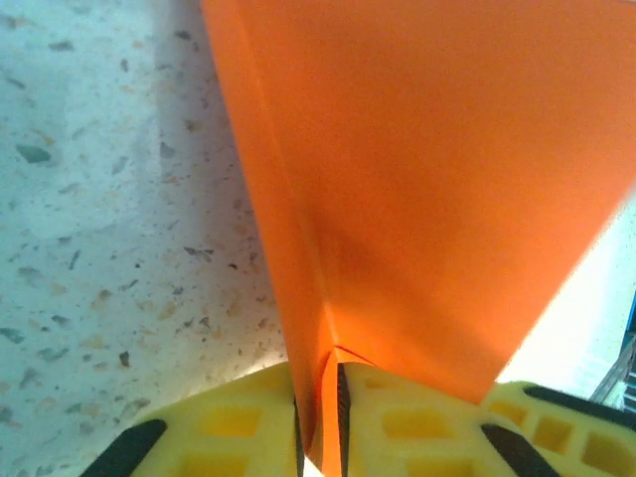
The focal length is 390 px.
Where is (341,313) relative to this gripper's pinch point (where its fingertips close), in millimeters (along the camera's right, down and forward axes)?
(5, -15, 8)

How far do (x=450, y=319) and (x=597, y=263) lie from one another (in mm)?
306

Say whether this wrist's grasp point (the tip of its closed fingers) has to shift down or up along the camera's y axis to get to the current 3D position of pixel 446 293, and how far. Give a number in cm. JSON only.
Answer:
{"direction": "up", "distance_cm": 2.2}

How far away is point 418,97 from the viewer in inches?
3.01

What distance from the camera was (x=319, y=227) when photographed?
3.62 inches

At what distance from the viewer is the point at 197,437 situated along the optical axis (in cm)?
6.0

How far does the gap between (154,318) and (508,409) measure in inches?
3.87

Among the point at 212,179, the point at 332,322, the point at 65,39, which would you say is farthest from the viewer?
the point at 332,322

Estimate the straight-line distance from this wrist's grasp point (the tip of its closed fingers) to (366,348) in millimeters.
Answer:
16

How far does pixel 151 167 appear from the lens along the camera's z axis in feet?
0.24

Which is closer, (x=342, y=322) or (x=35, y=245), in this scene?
(x=35, y=245)

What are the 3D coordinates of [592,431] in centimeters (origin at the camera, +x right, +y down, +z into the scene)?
(7.0, 5.0, 9.8)

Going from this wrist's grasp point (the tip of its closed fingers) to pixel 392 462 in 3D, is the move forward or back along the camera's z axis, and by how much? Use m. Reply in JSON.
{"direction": "back", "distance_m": 0.039}

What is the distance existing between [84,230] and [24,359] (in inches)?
0.97

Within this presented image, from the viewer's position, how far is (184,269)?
0.08 m

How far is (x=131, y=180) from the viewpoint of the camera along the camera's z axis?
0.237 feet

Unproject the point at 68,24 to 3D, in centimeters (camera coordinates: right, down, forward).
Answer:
(-4.0, -3.4, 6.1)

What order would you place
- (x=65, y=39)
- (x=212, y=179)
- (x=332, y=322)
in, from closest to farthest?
1. (x=65, y=39)
2. (x=212, y=179)
3. (x=332, y=322)

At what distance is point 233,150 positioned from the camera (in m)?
0.08

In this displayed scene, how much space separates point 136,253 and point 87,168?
1.8 cm

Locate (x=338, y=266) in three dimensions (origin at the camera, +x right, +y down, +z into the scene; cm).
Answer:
(0.5, 0.7, 9.5)

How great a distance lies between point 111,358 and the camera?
77 millimetres

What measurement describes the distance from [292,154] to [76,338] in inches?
2.20

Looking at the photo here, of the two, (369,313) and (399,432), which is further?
(369,313)

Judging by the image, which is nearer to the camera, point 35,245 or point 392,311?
point 35,245

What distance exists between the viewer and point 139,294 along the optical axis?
0.255ft

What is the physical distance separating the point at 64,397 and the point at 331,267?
6.1 cm
